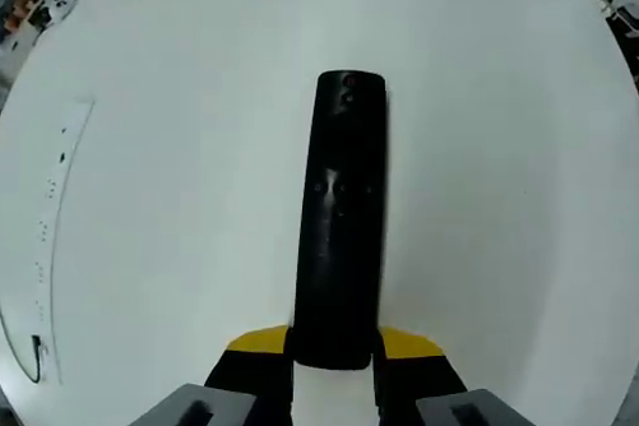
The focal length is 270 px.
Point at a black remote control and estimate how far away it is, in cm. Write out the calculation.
Pixel: (345, 184)
Edge pixels: (301, 217), (383, 222)
Size in the image = sqrt((383 - 301)^2 + (222 - 217)^2) = 82 px
Actual size ≈ 3.9 cm
Distance = focal length * actual size / size in the image = 270 * 3.9 / 82 = 12.8 cm
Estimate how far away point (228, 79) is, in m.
0.159
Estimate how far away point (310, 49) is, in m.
0.161
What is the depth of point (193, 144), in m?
0.150
